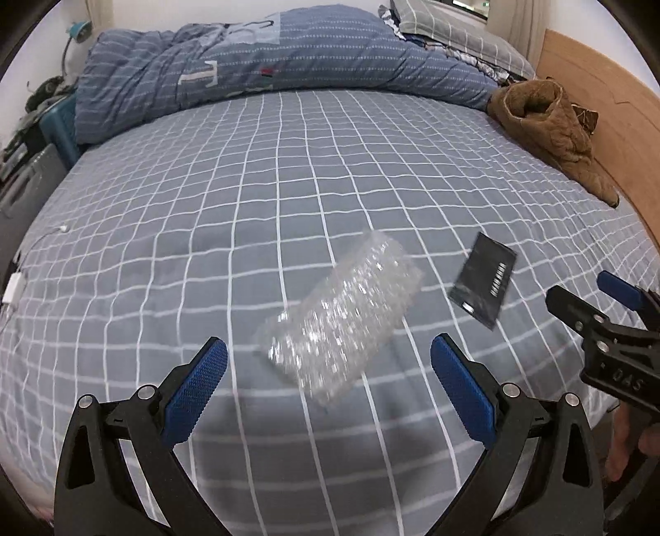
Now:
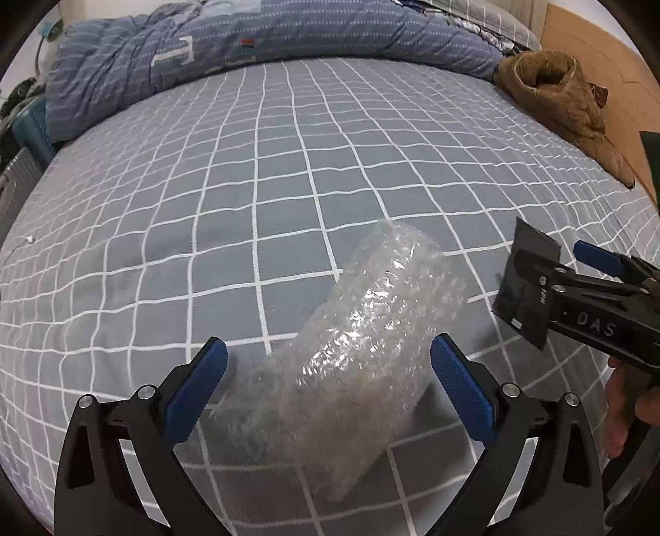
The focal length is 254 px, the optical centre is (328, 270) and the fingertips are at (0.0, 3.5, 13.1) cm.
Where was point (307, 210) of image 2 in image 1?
[316, 223]
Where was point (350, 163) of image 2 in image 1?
[349, 189]
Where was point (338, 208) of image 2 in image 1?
[337, 222]
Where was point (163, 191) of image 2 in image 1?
[203, 201]
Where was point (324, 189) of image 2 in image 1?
[329, 208]
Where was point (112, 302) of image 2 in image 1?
[161, 280]
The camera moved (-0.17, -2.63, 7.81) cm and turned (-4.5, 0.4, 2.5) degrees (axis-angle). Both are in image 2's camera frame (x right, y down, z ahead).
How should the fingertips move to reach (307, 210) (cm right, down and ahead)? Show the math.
Match in image 1: (316, 223)
Lens distortion: small
Without the rotation = (316, 223) rotated by (4.5, -0.4, -2.5) degrees = (311, 203)
Disparity in y = 203 - 210 = -7 px, too small to triangulate
Estimated depth ~ 20.1 cm
Right of the camera ~ -1.6 cm
Down from the camera ~ -4.9 cm
Offset = (right, down, depth) - fingertips = (-1.6, -4.9, 20.1) - (0.0, 3.5, 13.1) = (-1.6, -8.4, 7.0) cm
Would closing now pinch that exact spot? no
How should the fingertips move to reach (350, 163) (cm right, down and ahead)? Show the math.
Match in image 1: (349, 189)
Lens distortion: small
Without the rotation = (349, 189) rotated by (4.5, -0.4, -2.5) degrees = (344, 166)
Disparity in x = 344 - 350 = -6 px, too small to triangulate
Estimated depth ~ 23.7 cm
Right of the camera ~ 2.2 cm
Down from the camera ~ -10.8 cm
Offset = (right, down, depth) - fingertips = (2.2, -10.8, 23.7) - (0.0, 3.5, 13.1) = (2.2, -14.3, 10.6) cm
Would closing now pinch that exact spot? no
